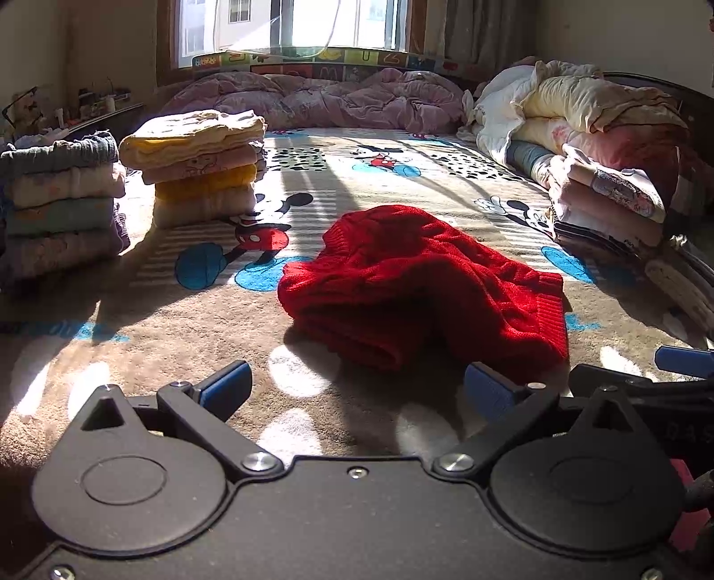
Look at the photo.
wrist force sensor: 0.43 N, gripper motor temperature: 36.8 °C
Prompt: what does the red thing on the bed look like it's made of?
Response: it looks like a chunky knitted yarn.

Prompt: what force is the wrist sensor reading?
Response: the wrist force sensor reads 0.43 N.

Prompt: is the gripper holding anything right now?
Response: no, the gripper's jaws are open and empty.

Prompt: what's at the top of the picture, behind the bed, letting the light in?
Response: that's a window with bright daylight coming through.

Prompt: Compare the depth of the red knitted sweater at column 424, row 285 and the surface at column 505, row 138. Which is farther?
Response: the surface at column 505, row 138

